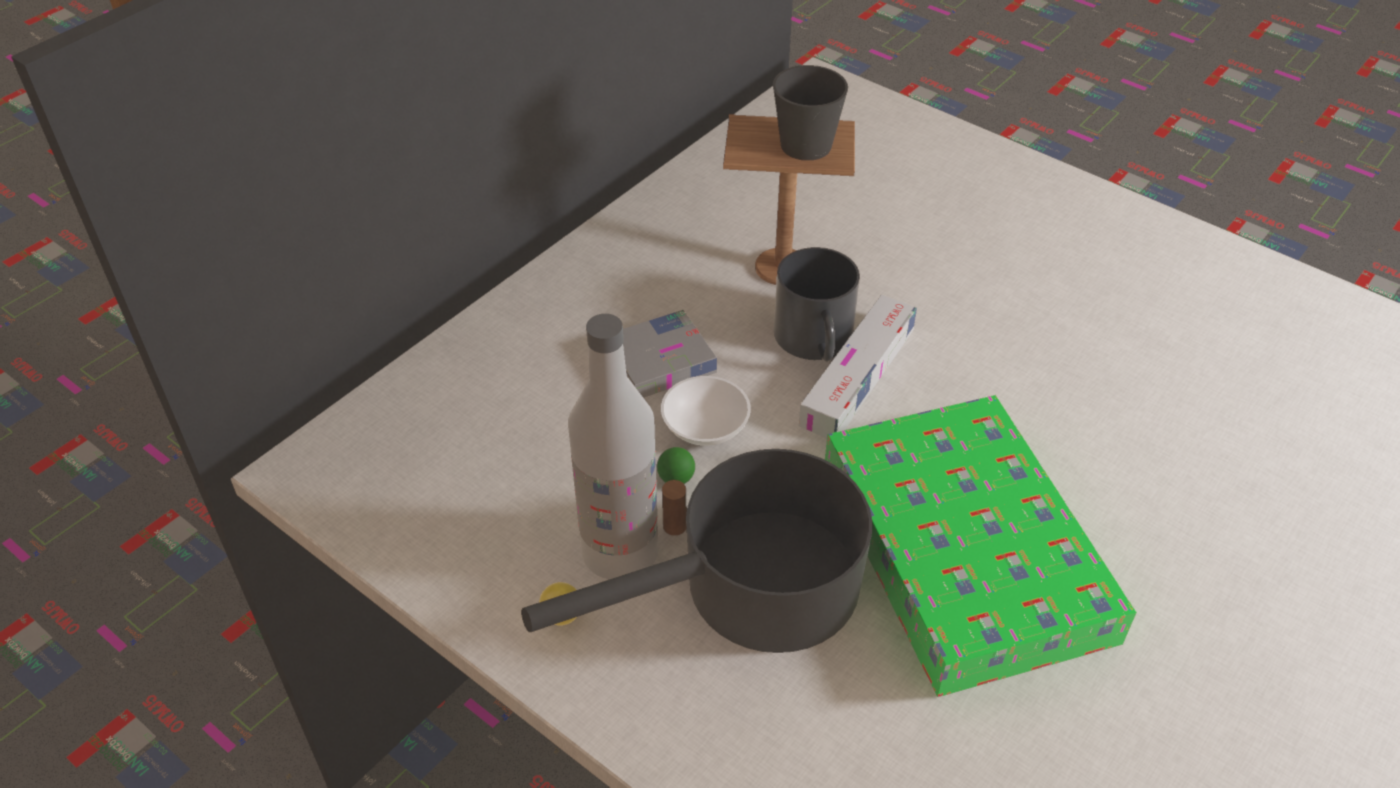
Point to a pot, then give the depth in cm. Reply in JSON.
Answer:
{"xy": [759, 546], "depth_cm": 127.7}

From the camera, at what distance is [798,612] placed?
1.149 meters

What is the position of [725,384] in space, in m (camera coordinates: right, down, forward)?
(0.027, -0.010, 1.400)

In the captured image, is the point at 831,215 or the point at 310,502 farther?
the point at 831,215

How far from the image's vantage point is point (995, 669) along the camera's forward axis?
1.160 metres

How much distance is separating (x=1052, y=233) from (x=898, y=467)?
0.497 metres

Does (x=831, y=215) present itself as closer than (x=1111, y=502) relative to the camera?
No

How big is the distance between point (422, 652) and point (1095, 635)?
1067 mm

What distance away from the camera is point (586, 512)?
46.98 inches

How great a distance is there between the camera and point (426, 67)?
1360mm

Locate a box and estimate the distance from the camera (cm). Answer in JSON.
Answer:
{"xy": [665, 353], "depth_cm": 143.4}

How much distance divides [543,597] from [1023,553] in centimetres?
44.8

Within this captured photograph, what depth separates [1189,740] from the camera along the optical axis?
1137 millimetres

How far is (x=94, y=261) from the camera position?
8.996ft

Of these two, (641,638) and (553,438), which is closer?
(641,638)

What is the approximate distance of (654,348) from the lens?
1.440m

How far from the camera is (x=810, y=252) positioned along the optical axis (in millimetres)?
1463

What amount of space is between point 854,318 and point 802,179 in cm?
30.8

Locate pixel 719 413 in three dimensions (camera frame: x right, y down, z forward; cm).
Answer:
(2.1, 2.1, 140.0)
